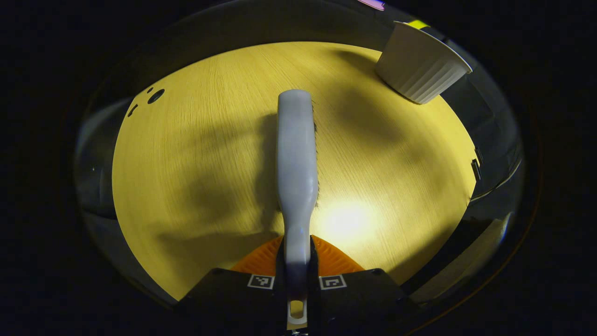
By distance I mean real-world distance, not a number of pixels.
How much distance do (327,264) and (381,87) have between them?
367mm

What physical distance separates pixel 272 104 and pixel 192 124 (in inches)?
4.56

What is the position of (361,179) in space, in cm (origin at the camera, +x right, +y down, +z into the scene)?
(7.7, 1.2, 16.6)

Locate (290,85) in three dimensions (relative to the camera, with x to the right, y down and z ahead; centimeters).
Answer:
(-1.1, -15.0, 19.7)

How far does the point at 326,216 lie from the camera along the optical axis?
14.9 centimetres

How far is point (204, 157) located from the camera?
149 mm

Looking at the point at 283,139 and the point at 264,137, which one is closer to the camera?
the point at 283,139

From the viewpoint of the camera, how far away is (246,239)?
13.2 centimetres

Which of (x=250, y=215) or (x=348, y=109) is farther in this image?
(x=348, y=109)

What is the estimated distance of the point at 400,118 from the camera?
0.217 metres

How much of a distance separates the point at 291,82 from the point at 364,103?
12.7 centimetres

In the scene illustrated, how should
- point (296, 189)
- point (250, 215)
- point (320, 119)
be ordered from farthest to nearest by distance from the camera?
point (320, 119)
point (250, 215)
point (296, 189)

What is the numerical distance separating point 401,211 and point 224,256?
0.230 m

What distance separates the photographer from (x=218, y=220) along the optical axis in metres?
0.133

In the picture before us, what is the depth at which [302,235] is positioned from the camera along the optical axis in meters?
0.098

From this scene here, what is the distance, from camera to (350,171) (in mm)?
167

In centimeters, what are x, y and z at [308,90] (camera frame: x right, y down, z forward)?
(1.7, -13.9, 19.8)

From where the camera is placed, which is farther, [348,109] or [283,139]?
[348,109]

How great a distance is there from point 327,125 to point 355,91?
120 mm

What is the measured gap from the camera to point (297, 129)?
0.118 metres

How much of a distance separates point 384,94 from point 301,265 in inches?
13.64

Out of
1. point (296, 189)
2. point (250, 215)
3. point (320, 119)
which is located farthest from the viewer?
point (320, 119)

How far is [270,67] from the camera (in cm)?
20.6
